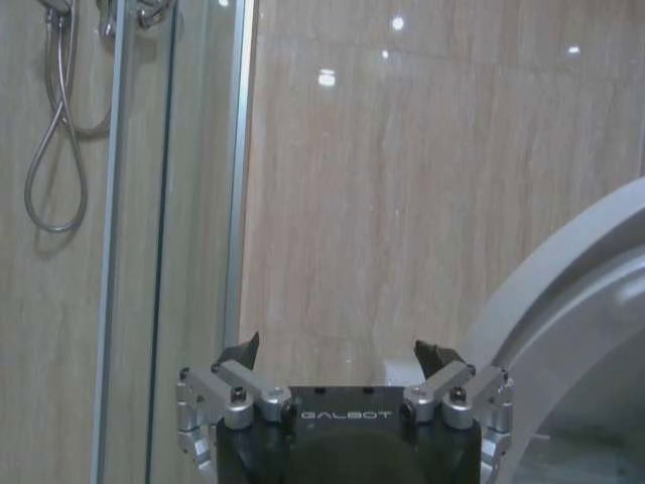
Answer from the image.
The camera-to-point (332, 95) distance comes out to 872 mm.
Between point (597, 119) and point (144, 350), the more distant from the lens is point (597, 119).
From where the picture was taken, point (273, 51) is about 865 mm away.
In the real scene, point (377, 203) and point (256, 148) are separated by 336 mm, point to point.
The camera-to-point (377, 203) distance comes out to 876 mm.
